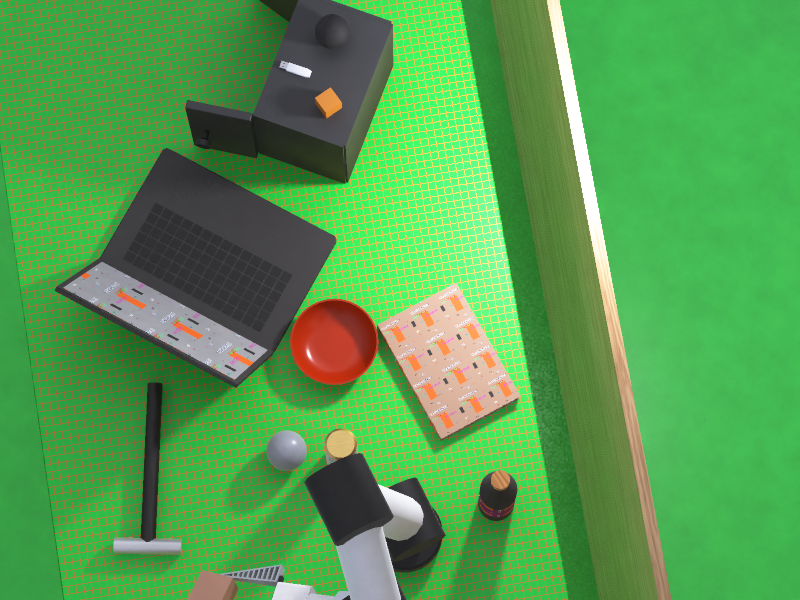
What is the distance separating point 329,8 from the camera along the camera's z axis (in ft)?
15.955

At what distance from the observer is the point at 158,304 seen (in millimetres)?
4912

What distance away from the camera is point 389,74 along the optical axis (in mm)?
5064

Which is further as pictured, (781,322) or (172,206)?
(781,322)

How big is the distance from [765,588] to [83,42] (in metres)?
1.696

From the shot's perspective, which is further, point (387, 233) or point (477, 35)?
point (477, 35)

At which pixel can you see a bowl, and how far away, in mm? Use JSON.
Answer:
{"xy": [334, 341], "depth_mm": 4960}

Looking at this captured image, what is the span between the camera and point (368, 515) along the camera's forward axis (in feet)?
13.908

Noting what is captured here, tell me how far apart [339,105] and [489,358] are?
49.9cm

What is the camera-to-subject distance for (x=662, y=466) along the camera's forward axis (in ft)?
18.801

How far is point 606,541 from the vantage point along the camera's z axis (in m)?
5.328

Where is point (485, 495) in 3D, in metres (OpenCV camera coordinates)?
(0.137, 0.313, 4.751)

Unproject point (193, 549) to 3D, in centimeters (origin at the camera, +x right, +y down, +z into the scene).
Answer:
(-34.0, 41.0, 488.5)

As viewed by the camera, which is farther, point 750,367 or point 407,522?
point 750,367

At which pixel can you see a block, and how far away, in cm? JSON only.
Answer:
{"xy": [328, 102], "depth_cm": 479.4}

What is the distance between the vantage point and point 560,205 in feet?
16.970

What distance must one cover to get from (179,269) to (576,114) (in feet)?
2.375

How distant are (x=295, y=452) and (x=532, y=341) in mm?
1037

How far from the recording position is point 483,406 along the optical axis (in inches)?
193.65
